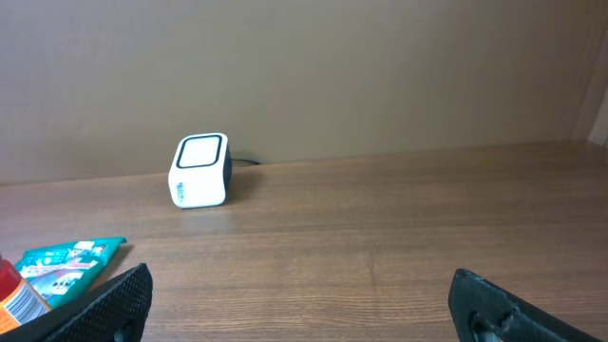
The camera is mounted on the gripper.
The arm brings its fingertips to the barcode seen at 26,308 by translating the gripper 190mm to the left, 103mm down and 79mm forward.
